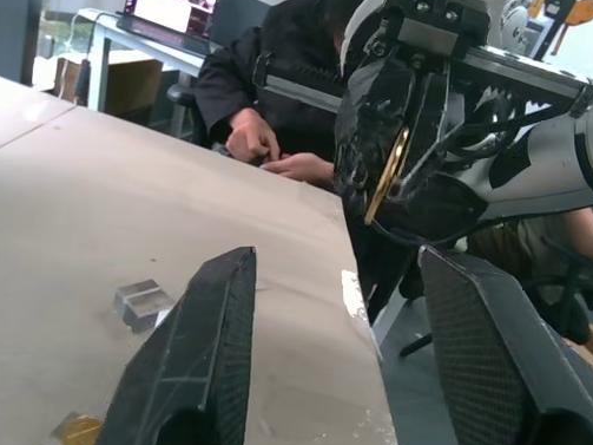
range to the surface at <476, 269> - 87 mm
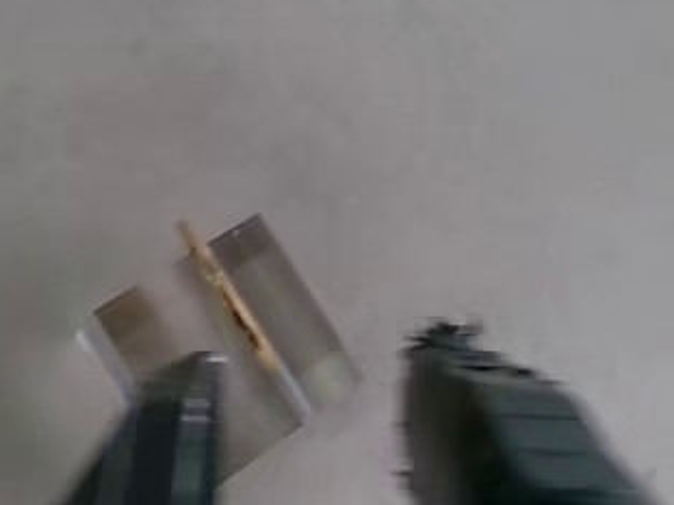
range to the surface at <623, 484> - 70 mm
